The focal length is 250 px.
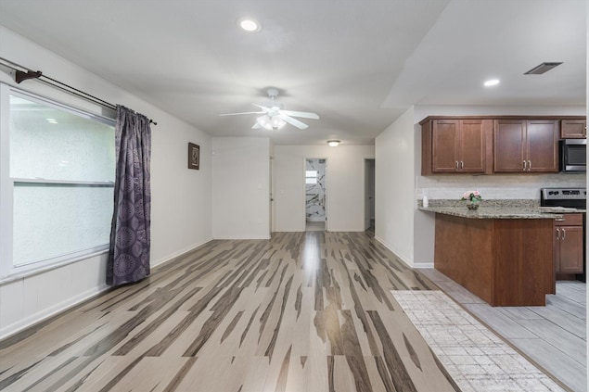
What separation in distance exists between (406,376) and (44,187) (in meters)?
3.32

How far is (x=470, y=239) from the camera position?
9.22 ft

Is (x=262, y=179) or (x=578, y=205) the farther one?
(x=262, y=179)

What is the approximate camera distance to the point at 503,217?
235cm

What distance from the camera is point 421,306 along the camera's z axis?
2.40 m

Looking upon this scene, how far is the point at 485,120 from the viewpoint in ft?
11.3

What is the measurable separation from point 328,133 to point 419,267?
3174 mm

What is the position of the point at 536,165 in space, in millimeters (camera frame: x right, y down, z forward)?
(3375, -429, 3457)

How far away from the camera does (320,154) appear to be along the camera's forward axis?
6.69 meters

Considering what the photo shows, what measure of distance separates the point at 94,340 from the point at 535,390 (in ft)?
9.55

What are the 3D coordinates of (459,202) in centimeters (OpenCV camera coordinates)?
(245, 9, 368)

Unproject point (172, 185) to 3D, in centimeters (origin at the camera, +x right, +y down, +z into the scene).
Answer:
(-205, -17, 415)

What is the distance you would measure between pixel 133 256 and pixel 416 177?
3.96 metres

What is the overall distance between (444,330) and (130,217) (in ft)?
11.1

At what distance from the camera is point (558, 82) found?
9.27 feet

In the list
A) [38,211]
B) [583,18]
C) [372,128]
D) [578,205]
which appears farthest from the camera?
[372,128]

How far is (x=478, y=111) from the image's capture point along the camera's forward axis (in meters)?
3.66

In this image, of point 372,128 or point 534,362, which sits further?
point 372,128

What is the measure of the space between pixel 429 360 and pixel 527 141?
3486 mm

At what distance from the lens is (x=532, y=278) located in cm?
245

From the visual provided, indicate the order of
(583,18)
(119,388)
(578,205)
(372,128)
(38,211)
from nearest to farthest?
(119,388)
(583,18)
(38,211)
(578,205)
(372,128)

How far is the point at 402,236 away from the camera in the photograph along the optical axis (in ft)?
13.6

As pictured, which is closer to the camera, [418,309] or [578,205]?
[418,309]
